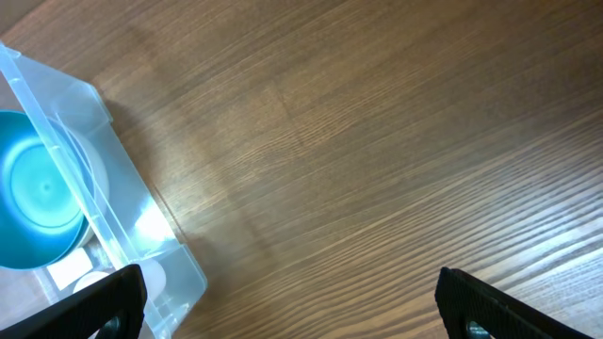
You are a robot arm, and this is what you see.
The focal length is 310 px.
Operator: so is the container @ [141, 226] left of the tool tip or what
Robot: yep
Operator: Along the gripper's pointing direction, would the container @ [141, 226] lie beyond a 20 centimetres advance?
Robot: yep
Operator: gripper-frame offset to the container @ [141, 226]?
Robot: left by 19.5 centimetres, then down by 15.0 centimetres, then forward by 23.9 centimetres
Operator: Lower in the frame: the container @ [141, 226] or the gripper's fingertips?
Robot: the gripper's fingertips
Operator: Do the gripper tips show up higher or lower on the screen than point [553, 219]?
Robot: lower
